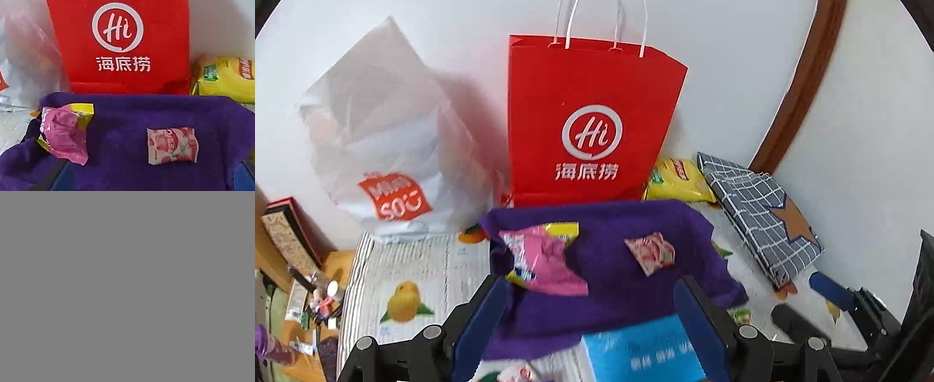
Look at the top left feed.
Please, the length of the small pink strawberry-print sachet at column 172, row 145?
7.3 cm
